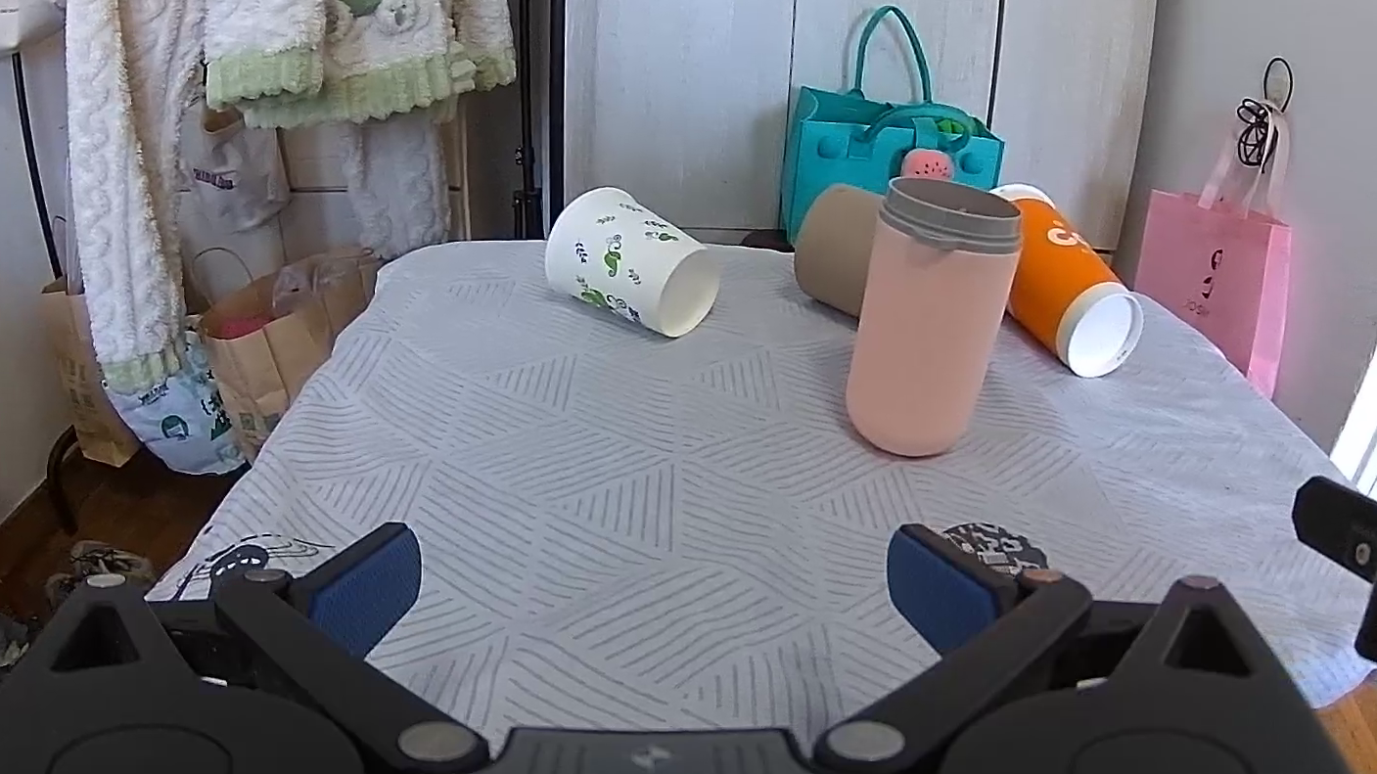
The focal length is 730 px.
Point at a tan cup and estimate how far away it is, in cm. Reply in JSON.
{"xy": [835, 239], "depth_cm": 41.1}
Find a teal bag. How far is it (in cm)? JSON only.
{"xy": [846, 137], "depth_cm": 88.5}
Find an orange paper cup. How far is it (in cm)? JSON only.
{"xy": [1069, 300], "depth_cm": 37.6}
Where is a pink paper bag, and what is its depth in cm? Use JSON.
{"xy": [1216, 260], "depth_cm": 82.8}
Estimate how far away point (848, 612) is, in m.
0.23
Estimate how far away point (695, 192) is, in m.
1.12
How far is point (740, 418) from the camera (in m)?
0.33
